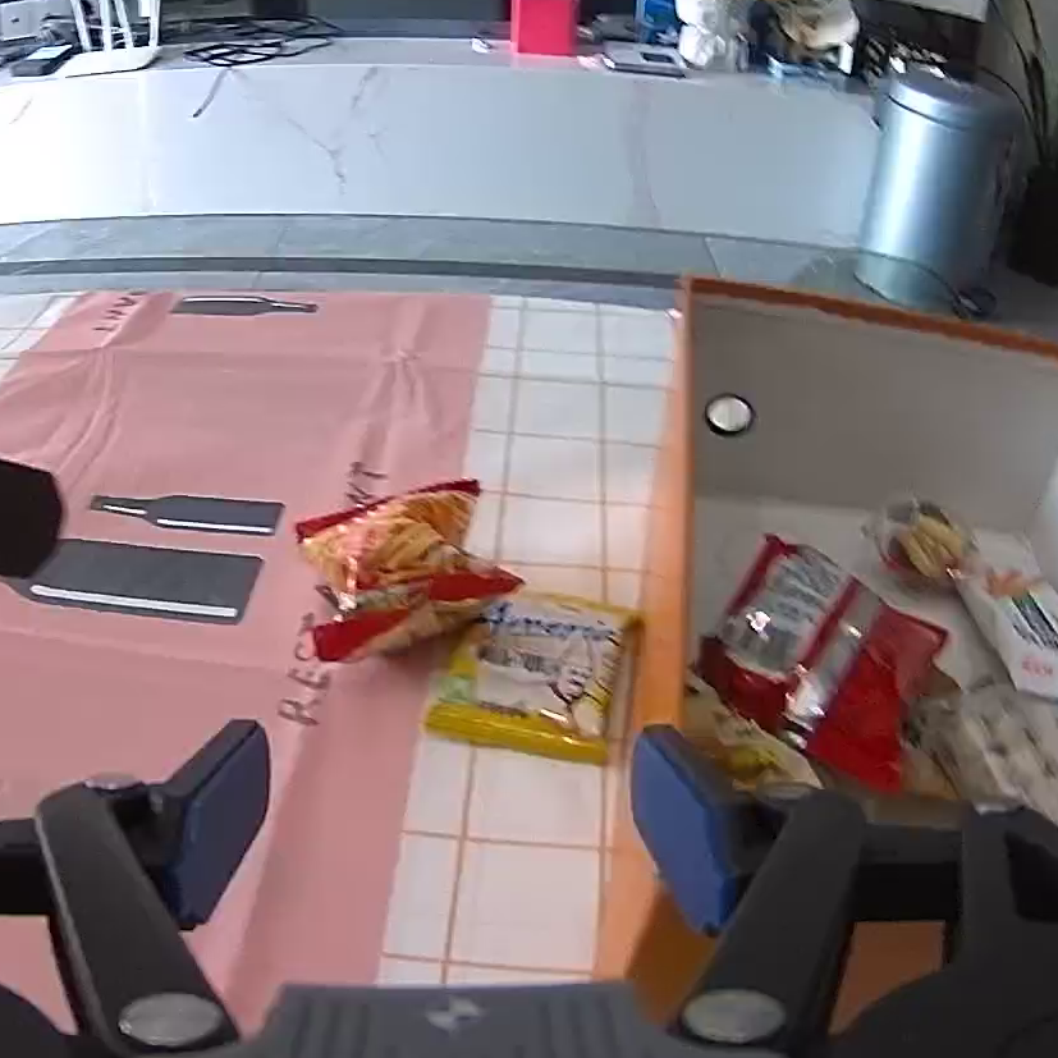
Were the red bag seen at (806,655) exchanged with an item placed at the very middle of the picture, in which direction, left or right, would the red bag seen at (806,655) be carried? Left.
To set a cup down as far from the box seen at (878,407) as possible, which side of the image should it go on, left or right? Left.
